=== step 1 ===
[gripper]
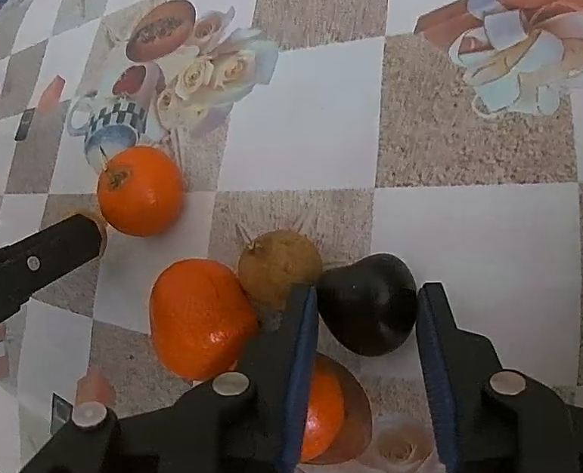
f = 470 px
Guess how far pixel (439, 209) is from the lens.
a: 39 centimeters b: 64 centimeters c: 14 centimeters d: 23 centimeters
c
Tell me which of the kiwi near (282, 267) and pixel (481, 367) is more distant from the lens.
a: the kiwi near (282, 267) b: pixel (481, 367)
a
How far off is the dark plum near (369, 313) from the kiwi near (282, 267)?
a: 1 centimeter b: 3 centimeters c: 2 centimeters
b
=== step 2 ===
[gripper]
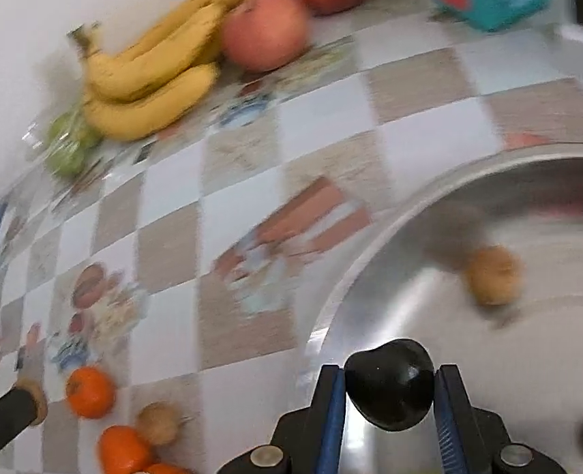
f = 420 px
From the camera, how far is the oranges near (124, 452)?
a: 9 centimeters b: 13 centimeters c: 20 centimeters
c
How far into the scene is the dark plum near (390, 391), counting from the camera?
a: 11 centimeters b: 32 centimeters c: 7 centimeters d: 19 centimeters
a
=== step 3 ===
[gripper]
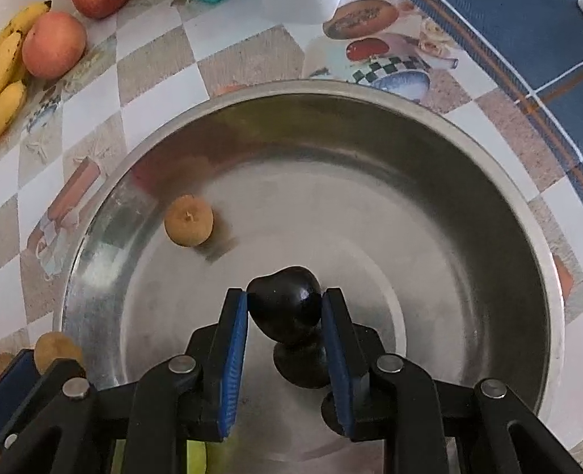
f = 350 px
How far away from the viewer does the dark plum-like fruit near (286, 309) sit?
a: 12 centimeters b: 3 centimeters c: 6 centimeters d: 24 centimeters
a
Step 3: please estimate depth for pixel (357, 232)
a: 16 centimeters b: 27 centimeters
a
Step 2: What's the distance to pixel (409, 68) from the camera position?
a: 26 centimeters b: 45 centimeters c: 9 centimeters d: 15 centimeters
a
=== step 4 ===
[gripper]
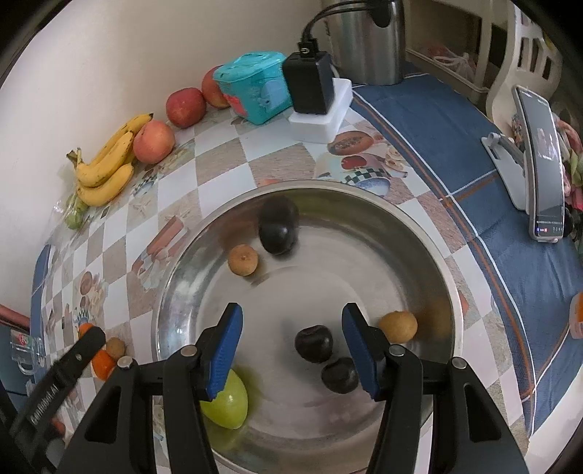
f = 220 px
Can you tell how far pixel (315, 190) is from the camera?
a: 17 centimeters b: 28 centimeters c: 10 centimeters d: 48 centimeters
a
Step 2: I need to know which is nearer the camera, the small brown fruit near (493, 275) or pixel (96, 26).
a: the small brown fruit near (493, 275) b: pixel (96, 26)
a
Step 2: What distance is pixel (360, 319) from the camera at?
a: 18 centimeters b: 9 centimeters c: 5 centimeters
a
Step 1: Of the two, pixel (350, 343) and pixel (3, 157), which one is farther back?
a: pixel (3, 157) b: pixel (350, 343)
a
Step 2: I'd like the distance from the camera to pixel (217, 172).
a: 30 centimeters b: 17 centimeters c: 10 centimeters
a
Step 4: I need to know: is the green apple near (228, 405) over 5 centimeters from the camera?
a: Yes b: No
a
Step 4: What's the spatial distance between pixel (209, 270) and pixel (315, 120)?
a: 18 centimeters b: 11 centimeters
a
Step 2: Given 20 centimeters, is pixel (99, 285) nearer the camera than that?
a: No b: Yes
a
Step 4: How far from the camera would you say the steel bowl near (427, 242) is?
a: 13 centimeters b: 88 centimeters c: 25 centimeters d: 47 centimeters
a
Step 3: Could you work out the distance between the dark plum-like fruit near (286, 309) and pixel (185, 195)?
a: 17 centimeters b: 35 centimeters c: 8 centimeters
c
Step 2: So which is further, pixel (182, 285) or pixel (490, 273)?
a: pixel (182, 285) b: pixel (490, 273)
a
